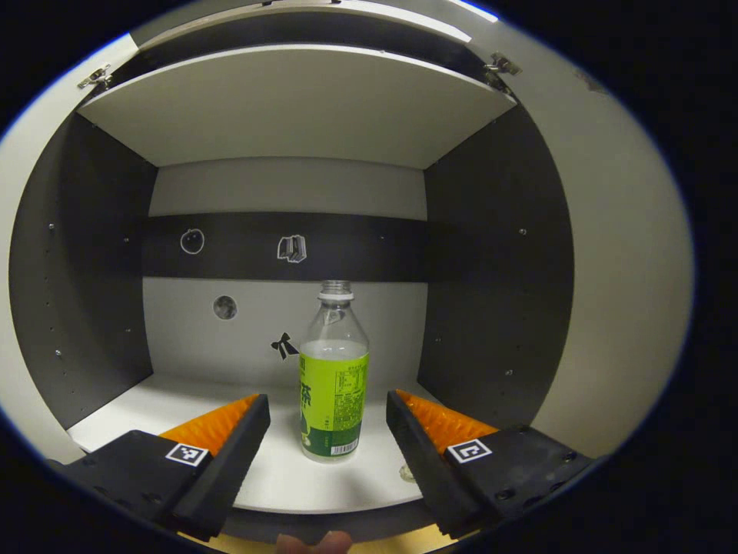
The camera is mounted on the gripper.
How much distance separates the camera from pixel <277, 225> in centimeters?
35.0 cm
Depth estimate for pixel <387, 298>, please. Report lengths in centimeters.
39.9 cm
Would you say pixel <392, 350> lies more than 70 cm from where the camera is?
nope
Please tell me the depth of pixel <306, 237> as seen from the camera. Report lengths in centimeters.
36.2 cm
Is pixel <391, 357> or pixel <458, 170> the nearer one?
pixel <458, 170>
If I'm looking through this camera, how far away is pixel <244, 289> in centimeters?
33.8 cm
